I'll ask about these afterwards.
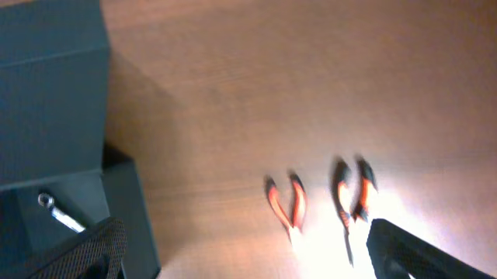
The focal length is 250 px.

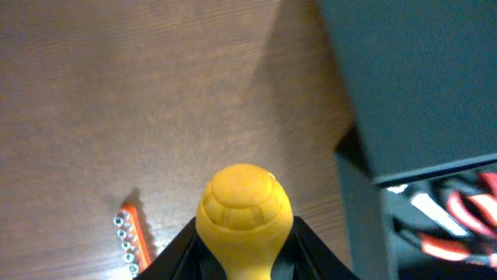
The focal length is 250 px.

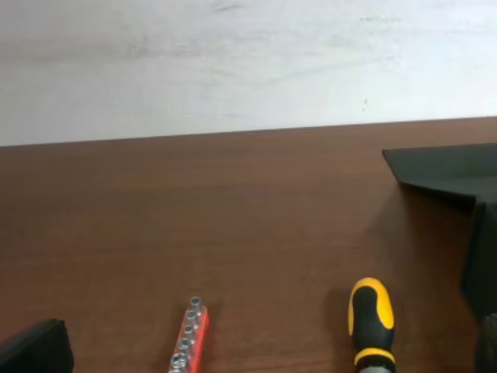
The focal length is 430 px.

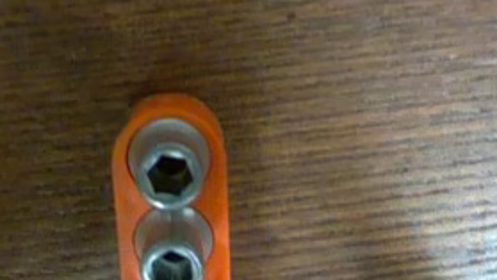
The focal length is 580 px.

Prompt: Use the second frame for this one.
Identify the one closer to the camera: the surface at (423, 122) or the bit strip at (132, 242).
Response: the surface at (423, 122)

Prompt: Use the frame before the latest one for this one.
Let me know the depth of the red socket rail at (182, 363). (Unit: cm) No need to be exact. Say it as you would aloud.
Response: twenty-seven centimetres

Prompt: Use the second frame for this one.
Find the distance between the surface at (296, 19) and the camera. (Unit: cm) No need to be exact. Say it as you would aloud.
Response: twenty centimetres

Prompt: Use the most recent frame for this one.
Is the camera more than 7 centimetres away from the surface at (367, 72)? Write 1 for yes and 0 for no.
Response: 1

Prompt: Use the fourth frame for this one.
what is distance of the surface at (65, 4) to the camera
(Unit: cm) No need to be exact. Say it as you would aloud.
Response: nine centimetres

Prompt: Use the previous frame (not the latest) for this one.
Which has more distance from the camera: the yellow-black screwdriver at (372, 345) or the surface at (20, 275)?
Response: the surface at (20, 275)

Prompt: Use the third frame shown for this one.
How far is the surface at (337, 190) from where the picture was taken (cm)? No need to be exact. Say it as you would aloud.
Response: forty-seven centimetres

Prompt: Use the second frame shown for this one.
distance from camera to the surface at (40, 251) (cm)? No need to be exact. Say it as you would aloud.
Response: twenty-six centimetres

